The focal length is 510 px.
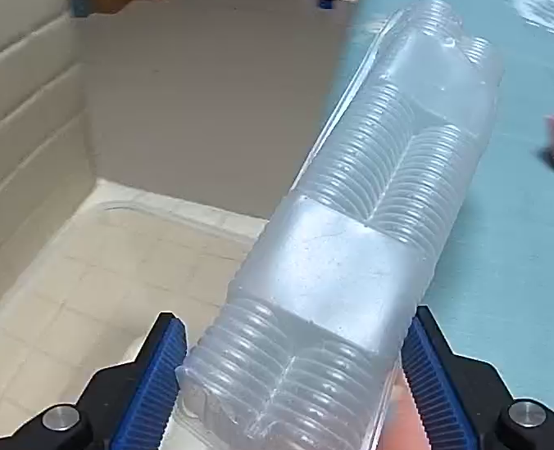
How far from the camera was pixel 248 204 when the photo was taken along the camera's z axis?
50.06 inches

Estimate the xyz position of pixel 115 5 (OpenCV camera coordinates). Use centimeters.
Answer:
(-70.5, -93.3, 193.8)

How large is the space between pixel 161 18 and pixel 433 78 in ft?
6.66

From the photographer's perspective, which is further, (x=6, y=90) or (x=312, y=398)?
(x=6, y=90)

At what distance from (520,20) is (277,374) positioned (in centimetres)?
40.2

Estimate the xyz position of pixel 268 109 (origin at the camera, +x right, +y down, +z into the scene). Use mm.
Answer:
(-28, -359, 1536)

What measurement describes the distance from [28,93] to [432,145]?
1.462 feet

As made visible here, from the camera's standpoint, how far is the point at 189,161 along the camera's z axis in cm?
136.3

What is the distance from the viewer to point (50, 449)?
0.223ft

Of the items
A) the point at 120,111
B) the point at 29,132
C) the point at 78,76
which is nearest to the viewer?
the point at 29,132

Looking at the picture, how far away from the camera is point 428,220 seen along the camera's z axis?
0.428 feet

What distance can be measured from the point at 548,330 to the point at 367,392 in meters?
0.11

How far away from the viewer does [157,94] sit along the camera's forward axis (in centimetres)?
156.7

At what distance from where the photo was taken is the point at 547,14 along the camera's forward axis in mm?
398

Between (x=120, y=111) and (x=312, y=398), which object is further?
(x=120, y=111)

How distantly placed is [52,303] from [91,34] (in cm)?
164.0

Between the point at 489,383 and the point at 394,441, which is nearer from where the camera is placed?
the point at 489,383

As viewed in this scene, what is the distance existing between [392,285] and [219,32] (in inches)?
75.72

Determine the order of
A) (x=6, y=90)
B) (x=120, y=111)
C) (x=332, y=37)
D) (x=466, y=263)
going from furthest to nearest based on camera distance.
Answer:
(x=332, y=37)
(x=120, y=111)
(x=6, y=90)
(x=466, y=263)

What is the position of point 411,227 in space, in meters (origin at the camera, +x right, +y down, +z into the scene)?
(0.035, 0.001, 0.129)

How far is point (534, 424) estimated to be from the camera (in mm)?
70

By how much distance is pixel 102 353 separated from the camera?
0.47 m

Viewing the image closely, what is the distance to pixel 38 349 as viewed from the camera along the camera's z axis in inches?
18.61
